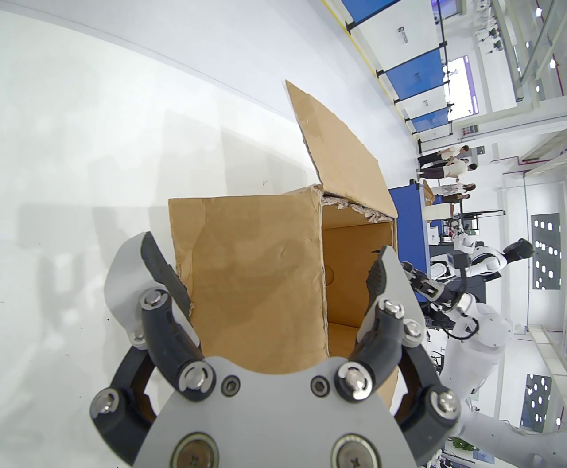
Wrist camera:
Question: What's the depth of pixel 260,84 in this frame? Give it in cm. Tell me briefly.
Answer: From the viewpoint of this photo, pixel 260,84 is 138.7cm away.

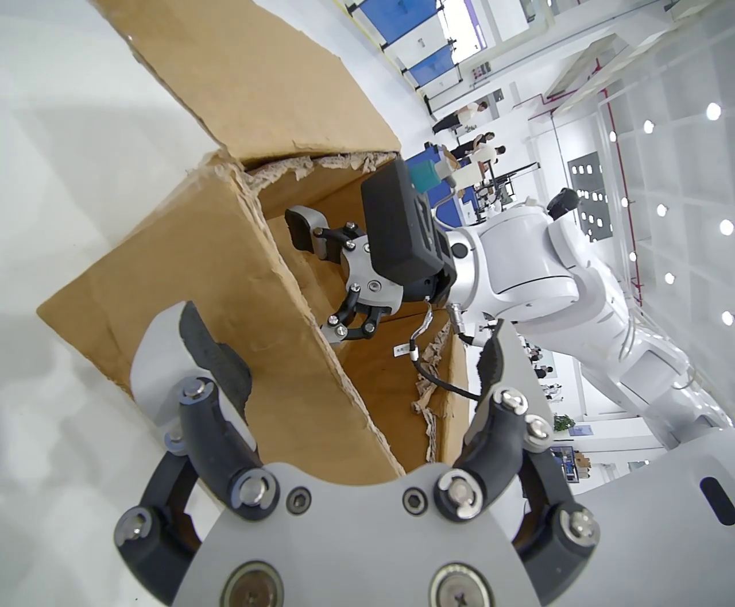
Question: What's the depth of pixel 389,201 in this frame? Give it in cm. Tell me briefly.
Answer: From the viewpoint of this photo, pixel 389,201 is 15.3cm away.

